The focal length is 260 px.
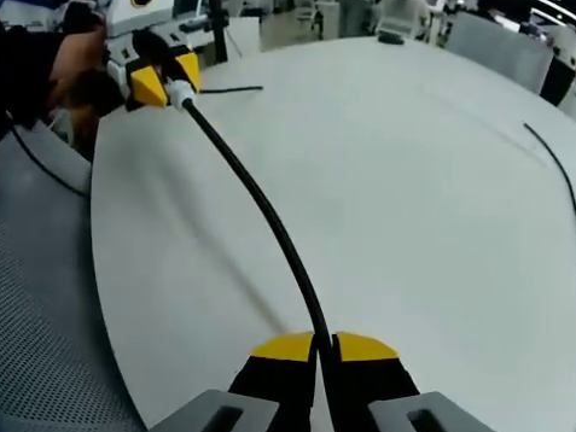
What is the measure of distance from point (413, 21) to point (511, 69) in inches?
84.83

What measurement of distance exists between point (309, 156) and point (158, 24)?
239 mm

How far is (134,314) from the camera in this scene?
6.70 inches

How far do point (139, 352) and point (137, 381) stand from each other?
0.024 m

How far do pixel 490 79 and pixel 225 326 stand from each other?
2.992 ft

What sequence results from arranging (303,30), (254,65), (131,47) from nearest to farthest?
(131,47)
(254,65)
(303,30)

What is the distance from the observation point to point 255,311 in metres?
0.170

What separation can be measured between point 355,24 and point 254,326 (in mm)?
3795

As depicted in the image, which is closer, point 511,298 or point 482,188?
point 511,298

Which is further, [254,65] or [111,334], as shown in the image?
[254,65]

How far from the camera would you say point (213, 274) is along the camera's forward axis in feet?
0.629

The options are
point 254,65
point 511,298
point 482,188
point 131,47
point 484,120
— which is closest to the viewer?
point 511,298

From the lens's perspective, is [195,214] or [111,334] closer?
[111,334]

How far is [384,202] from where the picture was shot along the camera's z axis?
226mm

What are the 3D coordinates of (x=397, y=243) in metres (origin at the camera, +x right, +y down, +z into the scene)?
(0.089, 0.023, 0.195)

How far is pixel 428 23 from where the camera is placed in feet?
6.870

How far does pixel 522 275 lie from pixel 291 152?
10.88 inches

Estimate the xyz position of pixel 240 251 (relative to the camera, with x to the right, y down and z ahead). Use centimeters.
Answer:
(-3.8, 2.9, 20.4)

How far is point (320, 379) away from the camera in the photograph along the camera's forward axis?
0.442 feet

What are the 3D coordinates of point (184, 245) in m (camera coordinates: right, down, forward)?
(-0.092, 0.026, 0.212)

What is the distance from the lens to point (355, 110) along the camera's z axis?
34.9cm

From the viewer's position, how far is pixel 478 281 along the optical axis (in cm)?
16.1

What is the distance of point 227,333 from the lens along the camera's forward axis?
0.525ft
